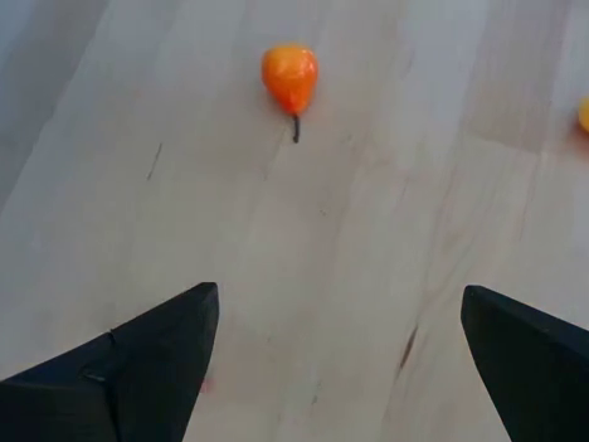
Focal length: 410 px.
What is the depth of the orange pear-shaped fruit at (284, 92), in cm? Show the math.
Physical span ~ 2.5 cm
Edge pixels: (268, 92), (314, 92)
Apparent span = 314 - 268 = 46 px
Depth = focal length * physical span / apparent span = 410 * 2.5 / 46 = 22.3 cm
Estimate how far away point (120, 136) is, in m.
0.24
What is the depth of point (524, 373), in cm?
8.1
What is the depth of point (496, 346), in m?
0.09
